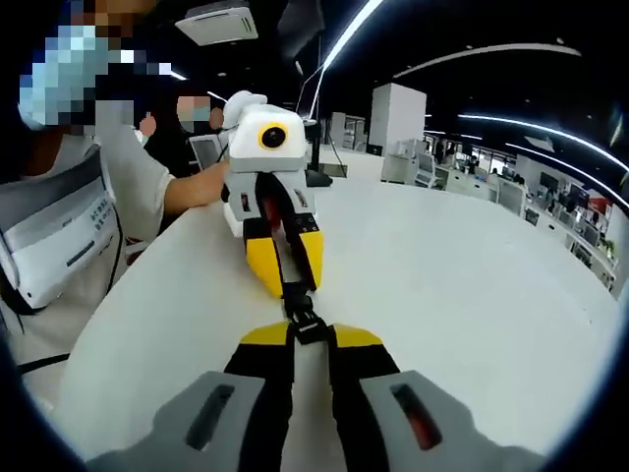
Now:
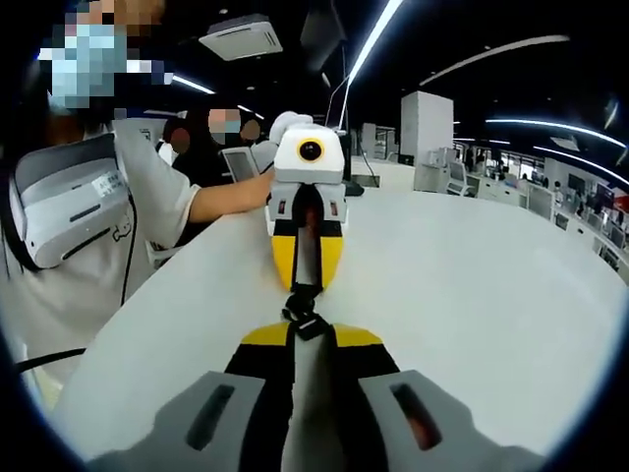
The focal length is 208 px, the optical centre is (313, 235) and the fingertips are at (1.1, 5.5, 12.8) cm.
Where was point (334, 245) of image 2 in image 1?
[315, 240]
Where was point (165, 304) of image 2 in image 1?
[143, 305]
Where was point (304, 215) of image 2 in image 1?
[263, 206]
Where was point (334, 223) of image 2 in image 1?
[307, 216]
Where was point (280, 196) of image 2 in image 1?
[239, 188]
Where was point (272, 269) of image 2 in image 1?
[243, 268]
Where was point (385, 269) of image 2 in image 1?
[360, 267]
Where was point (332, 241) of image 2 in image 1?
[311, 236]
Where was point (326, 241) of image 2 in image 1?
[306, 236]
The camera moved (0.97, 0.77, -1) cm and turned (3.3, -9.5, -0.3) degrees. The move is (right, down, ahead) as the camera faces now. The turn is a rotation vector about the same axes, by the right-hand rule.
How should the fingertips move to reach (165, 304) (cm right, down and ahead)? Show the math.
In image 1: (143, 305)
Lens distortion: too large to triangulate
Depth by eye ≈ 13.9 cm
Right of the camera ≈ -12.8 cm
Down from the camera ≈ 5.9 cm
From the fingertips = (right, down, depth) - fingertips = (-12.8, 5.9, 13.9) - (1.1, 5.5, 12.8) = (-13.9, 0.4, 1.1) cm
Between the fingers? no
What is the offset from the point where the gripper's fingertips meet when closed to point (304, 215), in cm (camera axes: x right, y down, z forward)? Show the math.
In image 1: (263, 206)
Lens distortion: small
Without the rotation = (263, 206) rotated by (-3.3, 9.5, 0.3) degrees = (299, 219)
Parallax in x = 299 - 304 = -5 px, too small to triangulate
Depth by eye ≈ 23.6 cm
Right of the camera = (x - centre x) × depth / focal length = (304 - 313) × 23.6 / 208 = -1.0 cm
Down from the camera = (y - centre y) × depth / focal length = (215 - 235) × 23.6 / 208 = -2.3 cm
From the fingertips = (right, down, depth) - fingertips = (-1.0, -2.3, 23.6) - (1.1, 5.5, 12.8) = (-2.1, -7.8, 10.8) cm
Between the fingers? no
